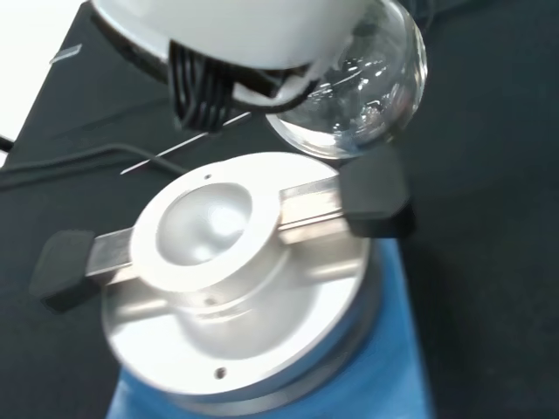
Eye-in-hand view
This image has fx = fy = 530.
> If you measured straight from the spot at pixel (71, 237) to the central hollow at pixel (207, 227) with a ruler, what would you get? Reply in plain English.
Close to 7.9cm.
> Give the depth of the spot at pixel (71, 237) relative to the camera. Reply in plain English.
Estimated at 28.6cm.
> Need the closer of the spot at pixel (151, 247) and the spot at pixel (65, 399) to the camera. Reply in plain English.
Going with the spot at pixel (151, 247).
